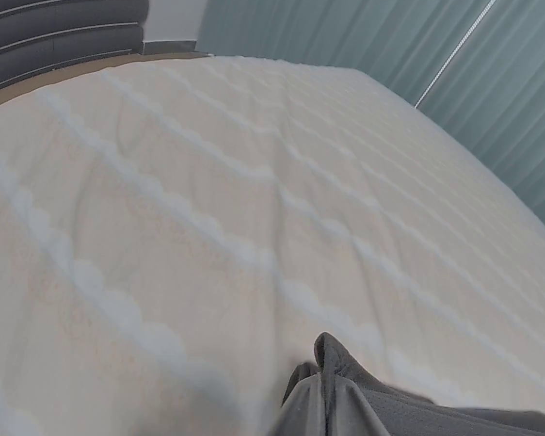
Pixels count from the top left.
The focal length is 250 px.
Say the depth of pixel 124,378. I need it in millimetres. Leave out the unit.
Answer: 97
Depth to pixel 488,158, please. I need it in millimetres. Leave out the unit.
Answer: 1123
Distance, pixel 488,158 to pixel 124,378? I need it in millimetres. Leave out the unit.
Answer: 1718
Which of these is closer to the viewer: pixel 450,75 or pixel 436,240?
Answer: pixel 436,240
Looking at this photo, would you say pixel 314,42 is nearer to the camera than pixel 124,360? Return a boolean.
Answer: False
